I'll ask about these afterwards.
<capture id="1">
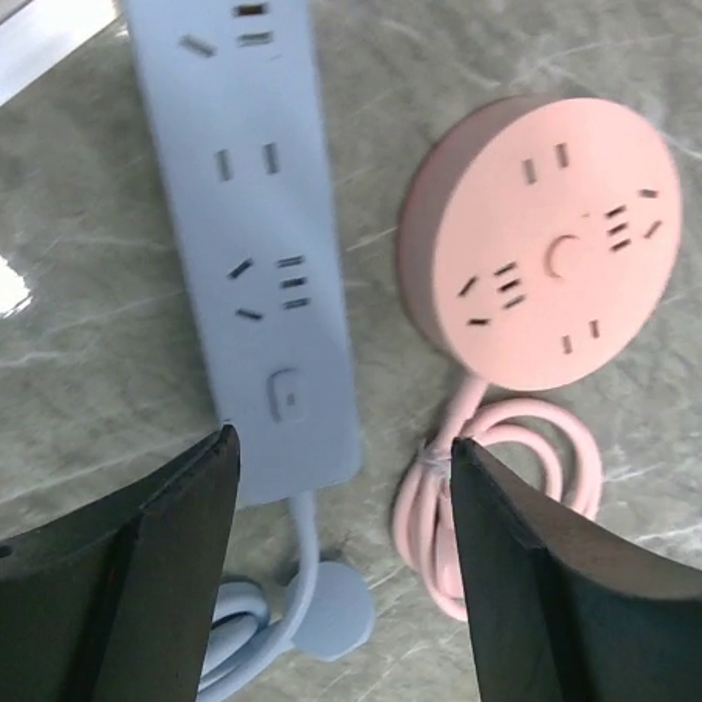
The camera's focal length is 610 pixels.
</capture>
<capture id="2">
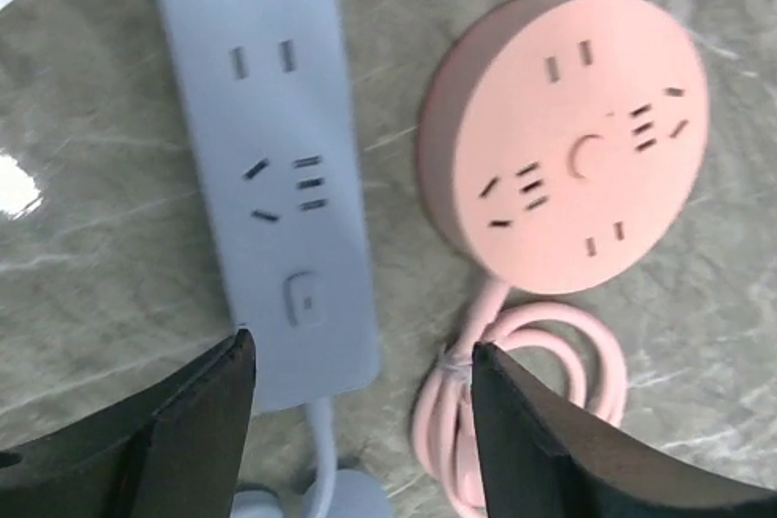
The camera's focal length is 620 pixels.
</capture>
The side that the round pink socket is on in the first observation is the right.
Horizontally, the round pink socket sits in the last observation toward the right.
